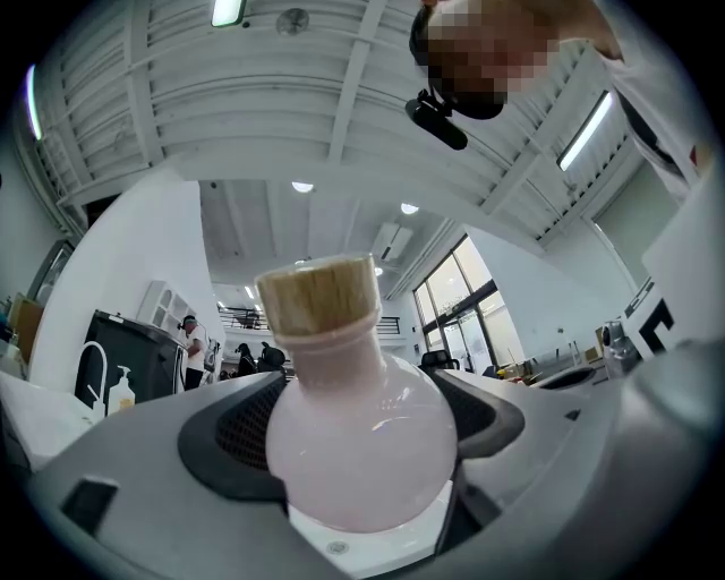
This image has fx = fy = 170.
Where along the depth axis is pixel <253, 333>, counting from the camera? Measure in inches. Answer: About 216.2 inches from the camera.
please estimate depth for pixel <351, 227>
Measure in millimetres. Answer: Depth: 5823 millimetres.
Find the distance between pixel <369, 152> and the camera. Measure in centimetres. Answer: Pixel <369, 152> sits about 133.0 centimetres away.
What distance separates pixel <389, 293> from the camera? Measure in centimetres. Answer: 753.4 centimetres or so.
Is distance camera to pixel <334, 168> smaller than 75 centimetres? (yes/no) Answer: no
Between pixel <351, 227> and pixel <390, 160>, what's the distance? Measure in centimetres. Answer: Around 457.5 centimetres, point to point.
